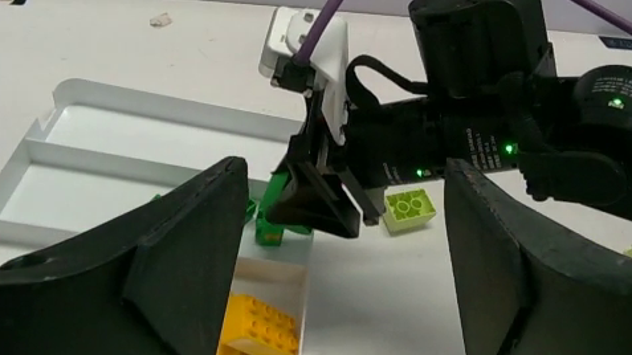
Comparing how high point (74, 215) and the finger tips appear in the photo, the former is lower.
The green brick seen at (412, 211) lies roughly 0.385 m from the fingertips.
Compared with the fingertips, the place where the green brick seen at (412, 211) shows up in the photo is lower.
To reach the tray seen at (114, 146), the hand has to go left.
